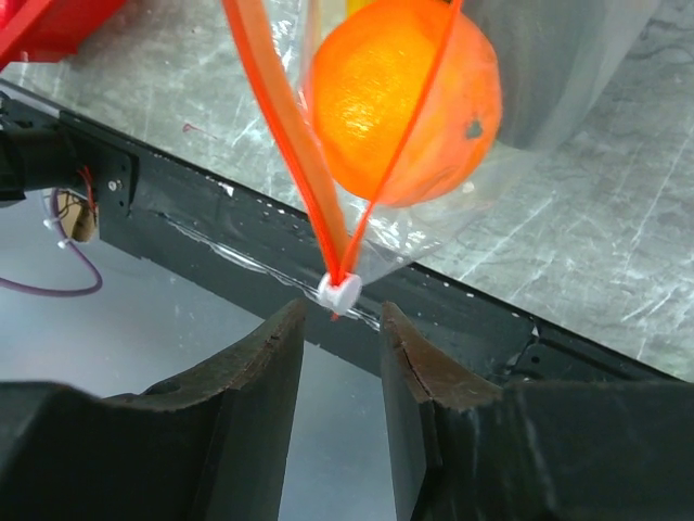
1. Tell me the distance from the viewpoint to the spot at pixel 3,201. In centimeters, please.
Approx. 39.1 cm.
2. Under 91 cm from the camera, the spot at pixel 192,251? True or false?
True.
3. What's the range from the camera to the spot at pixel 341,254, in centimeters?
Approx. 14.5 cm.
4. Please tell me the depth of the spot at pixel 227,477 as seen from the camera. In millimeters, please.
Approx. 69 mm.
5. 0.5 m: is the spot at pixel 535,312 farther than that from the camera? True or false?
False.
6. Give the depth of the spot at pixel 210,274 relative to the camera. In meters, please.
Approx. 0.442 m.
